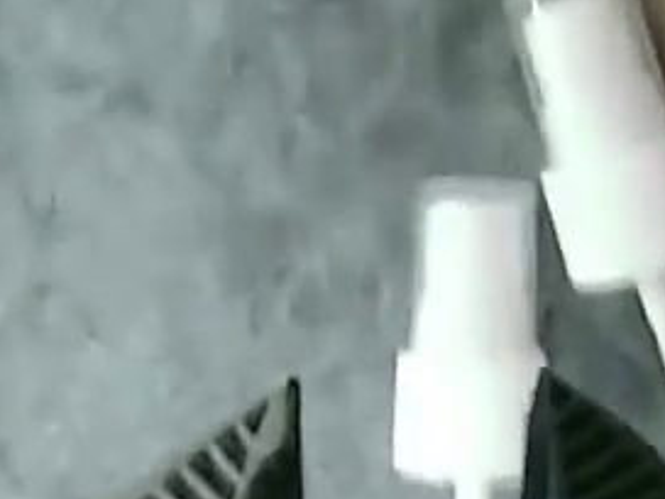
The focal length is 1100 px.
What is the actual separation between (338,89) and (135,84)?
0.034m

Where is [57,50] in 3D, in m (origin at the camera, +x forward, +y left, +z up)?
(0.192, 0.046, 0.033)

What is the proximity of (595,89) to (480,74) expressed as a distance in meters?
0.028

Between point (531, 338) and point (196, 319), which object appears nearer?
point (531, 338)

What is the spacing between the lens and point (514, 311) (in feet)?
0.530

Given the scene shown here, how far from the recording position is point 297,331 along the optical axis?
0.596ft

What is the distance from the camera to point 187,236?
7.32 inches

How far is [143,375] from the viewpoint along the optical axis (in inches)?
7.33

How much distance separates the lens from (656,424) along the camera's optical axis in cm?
17.0

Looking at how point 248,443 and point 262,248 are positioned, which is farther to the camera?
point 262,248

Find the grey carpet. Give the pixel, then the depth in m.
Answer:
(8, 67), 0.193 m

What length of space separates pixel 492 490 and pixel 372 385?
26mm

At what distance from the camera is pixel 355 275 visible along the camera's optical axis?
0.180 m

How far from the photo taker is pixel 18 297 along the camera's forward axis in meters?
0.191

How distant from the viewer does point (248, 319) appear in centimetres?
18.3

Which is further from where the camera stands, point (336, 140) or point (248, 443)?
point (336, 140)

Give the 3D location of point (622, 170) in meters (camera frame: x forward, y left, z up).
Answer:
(0.152, -0.040, 0.011)
